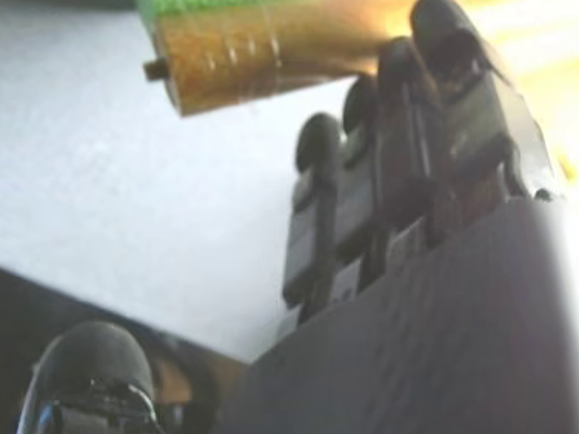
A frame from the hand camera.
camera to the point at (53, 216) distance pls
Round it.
32 cm
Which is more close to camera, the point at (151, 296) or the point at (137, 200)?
the point at (137, 200)
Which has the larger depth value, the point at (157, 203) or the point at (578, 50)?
the point at (578, 50)
